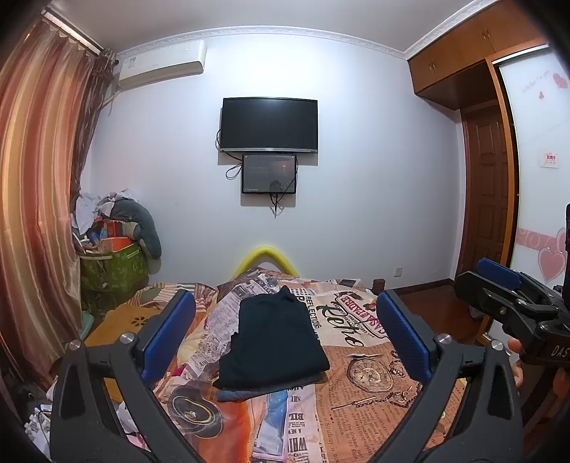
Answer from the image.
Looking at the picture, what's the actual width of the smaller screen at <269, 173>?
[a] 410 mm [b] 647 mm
a
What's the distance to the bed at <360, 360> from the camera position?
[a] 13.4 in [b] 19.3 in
b
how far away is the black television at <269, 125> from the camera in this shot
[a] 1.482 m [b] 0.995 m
a
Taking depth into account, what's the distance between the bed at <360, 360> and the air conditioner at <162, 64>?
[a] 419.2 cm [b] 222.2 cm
b
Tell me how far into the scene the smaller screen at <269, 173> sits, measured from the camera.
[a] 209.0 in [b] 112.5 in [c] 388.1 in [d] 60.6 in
d
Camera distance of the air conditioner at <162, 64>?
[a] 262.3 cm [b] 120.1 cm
b
